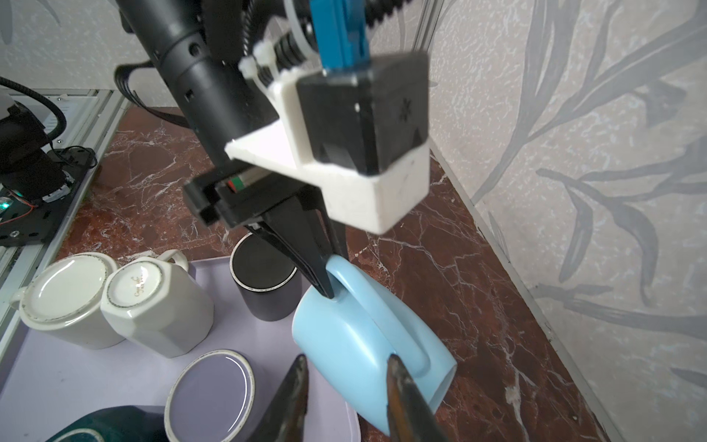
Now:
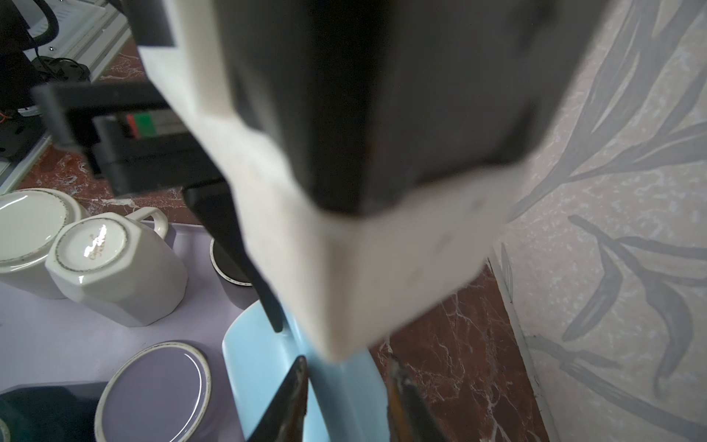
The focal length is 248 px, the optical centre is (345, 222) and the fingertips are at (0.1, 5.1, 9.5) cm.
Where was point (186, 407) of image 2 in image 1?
[237, 399]
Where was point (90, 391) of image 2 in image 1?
[155, 409]
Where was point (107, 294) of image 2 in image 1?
[153, 324]
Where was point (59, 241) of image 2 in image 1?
[108, 287]
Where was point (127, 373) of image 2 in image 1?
[183, 381]
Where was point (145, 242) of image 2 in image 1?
[176, 275]
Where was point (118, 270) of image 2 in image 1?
[159, 300]
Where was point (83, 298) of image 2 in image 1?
[134, 331]
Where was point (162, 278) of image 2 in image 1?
[193, 306]
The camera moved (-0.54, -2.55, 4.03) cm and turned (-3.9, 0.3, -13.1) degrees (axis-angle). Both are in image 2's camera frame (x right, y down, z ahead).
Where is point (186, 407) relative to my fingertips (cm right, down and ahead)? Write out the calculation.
In image 1: (237, 399)
Lens distortion: small
With the camera's turn undone = (237, 399) rotated by (3.9, -0.3, 13.1) degrees = (206, 348)
Shift in y = 348 - 407 = -59 px
Pixels from centre = 348 - 222 = 126 px
Depth = (focal length * move down - pixels from centre * move ahead) / shift = (248 * (-2.55) - 126 * 4.03) / (-59) = (-632.4 - 507.78) / (-59) = -1140.18 / (-59) = 19.3 cm
Right of the camera ~ -12.3 cm
Down from the camera ~ 13.5 cm
From the fingertips = (right, down, depth) - fingertips = (-12.3, 13.5, 19.3) - (0.1, 5.1, 9.5) = (-12.4, 8.4, 9.8) cm
If I closed now, would that point be between the fingertips? no
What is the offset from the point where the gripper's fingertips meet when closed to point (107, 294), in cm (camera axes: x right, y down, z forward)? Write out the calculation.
In image 1: (153, 324)
Lens distortion: small, but non-square pixels can throw off triangulation
Depth by eye ~ 20.9 cm
Right of the camera ~ -20.1 cm
Down from the camera ~ 5.7 cm
From the fingertips = (right, down, depth) - fingertips = (-20.1, 5.7, 20.9) - (0.1, 5.1, 9.5) = (-20.2, 0.6, 11.4) cm
If I closed now, would that point be between the fingertips? no
